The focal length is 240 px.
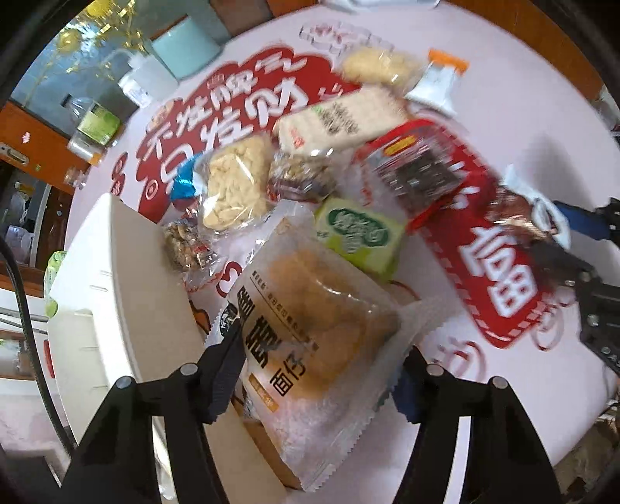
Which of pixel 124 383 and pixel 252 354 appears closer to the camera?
pixel 124 383

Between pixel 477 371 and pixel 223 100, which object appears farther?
pixel 223 100

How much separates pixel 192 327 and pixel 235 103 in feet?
0.905

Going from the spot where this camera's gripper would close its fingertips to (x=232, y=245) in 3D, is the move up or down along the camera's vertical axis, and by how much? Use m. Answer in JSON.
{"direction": "up", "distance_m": 0.050}

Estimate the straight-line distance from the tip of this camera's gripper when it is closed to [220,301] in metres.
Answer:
0.098

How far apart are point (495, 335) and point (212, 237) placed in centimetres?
23.2

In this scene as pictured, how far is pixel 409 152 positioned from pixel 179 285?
0.222 m

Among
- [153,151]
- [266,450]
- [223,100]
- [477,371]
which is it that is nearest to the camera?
[477,371]

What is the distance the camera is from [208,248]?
18.1 centimetres

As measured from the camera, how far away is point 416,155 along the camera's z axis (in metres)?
0.157

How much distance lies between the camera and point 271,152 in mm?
190

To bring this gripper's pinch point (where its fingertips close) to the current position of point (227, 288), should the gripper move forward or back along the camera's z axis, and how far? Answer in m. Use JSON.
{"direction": "forward", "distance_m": 0.063}

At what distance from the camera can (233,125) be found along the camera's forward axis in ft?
0.792

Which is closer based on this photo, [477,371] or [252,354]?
[252,354]

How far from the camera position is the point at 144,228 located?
17.3 cm

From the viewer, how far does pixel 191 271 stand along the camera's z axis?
0.184m

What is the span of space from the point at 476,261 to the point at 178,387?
192mm

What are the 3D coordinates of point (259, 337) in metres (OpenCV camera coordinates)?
(-0.022, 0.033, 0.100)

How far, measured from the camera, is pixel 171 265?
188mm

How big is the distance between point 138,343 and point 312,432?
0.111 meters

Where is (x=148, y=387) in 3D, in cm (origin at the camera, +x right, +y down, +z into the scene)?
(-5.9, 4.6, 6.4)

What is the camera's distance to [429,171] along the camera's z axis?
14.9 centimetres

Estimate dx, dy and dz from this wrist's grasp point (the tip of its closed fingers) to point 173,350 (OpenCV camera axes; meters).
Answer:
(-0.094, 0.026, 0.008)

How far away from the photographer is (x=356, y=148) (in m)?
0.185

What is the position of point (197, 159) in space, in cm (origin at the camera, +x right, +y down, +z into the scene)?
(-11.7, -10.9, 21.6)

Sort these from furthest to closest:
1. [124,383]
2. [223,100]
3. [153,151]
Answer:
[153,151] > [223,100] > [124,383]

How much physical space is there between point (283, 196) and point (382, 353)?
0.417ft
